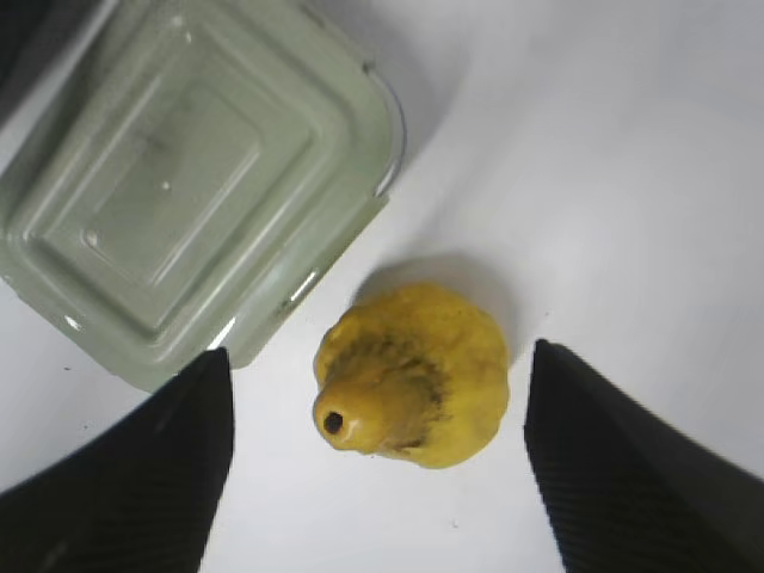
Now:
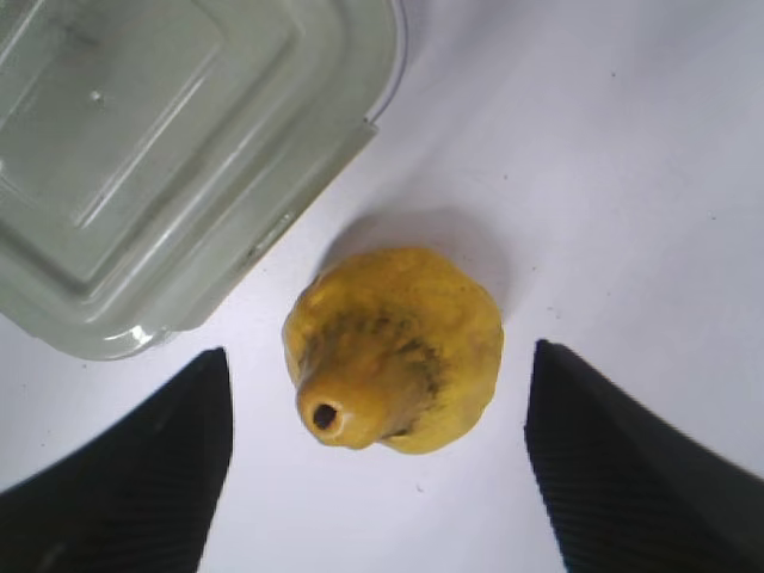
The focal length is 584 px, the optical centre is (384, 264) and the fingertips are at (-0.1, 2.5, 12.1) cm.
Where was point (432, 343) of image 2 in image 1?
[433, 359]
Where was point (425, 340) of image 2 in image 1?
[426, 357]
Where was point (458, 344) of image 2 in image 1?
[457, 358]
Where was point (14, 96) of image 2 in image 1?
[107, 188]
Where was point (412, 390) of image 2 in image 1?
[413, 399]
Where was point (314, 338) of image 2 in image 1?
[333, 365]
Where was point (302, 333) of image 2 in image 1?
[324, 363]
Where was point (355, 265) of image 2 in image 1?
[368, 303]
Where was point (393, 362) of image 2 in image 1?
[394, 376]
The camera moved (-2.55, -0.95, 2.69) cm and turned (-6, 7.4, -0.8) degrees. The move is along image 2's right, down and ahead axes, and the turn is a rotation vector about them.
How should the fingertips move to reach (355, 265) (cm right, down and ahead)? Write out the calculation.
Same point in image 1: (368, 303)
Lens distortion: small
Without the rotation = (368, 303) rotated by (6, -7.4, 0.8) degrees = (292, 241)
Disparity in x = 292 − 355 = -63 px
Pixels from centre = 292 − 384 = -92 px
Depth = (focal length × move right − pixels from centre × move ahead) / disparity = (584 × (-2.55) − (-92) × 2.69) / (-63) = (-1489.2 − (-247.48)) / (-63) = -1241.72 / (-63) = 19.7 cm
Right of the camera = (x − centre x) × depth / focal length = (355 − 384) × 19.7 / 584 = -1.0 cm
Down from the camera = (y − centre y) × depth / focal length = (265 − 264) × 19.7 / 584 = 0.0 cm
Offset = (right, down, depth) − fingertips = (-1.0, 0.0, 19.7) − (-0.1, 2.5, 12.1) = (-0.9, -2.5, 7.6) cm
Between the fingers? no
